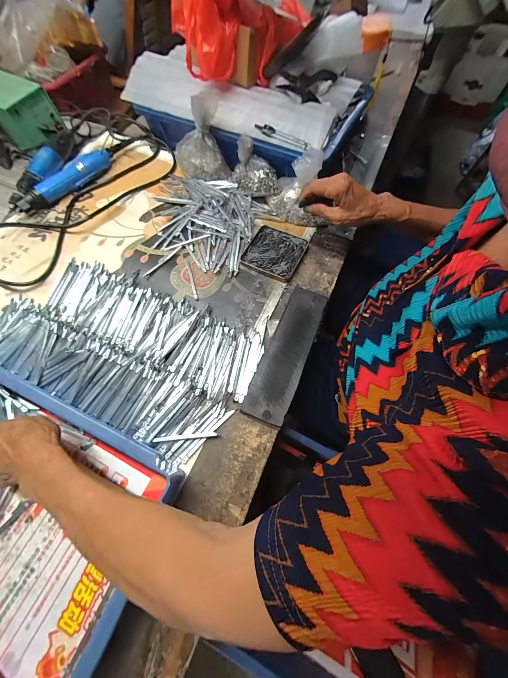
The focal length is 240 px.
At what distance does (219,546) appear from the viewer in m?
0.158

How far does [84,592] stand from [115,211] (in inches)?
23.19

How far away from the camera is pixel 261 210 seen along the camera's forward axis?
0.469 meters

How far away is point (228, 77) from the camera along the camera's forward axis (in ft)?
1.456

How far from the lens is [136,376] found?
31.4 centimetres

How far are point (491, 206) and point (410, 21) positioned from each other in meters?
1.309

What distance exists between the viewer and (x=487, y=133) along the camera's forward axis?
1.452 metres

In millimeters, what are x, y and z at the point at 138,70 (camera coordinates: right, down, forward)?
(-239, -556, 499)

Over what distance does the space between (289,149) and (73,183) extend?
45.2 cm

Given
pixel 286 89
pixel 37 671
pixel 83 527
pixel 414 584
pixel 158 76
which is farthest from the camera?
pixel 158 76

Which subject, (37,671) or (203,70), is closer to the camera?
(37,671)

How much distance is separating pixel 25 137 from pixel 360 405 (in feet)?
2.826

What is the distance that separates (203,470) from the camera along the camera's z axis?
306 millimetres

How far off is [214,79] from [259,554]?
2.195ft

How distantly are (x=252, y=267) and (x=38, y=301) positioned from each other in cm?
37.0

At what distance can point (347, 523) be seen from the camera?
0.120 meters

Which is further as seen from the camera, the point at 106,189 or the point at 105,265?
the point at 106,189

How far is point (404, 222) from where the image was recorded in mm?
353

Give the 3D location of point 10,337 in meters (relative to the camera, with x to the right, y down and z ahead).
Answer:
(-0.362, -0.002, 0.357)

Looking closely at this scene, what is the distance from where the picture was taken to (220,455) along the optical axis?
31.1 cm

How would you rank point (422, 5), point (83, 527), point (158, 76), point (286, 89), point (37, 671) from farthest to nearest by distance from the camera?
point (422, 5) > point (158, 76) > point (286, 89) > point (37, 671) > point (83, 527)

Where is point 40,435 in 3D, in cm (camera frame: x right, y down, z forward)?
(-22.1, 10.0, 24.9)

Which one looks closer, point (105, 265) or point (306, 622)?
point (306, 622)
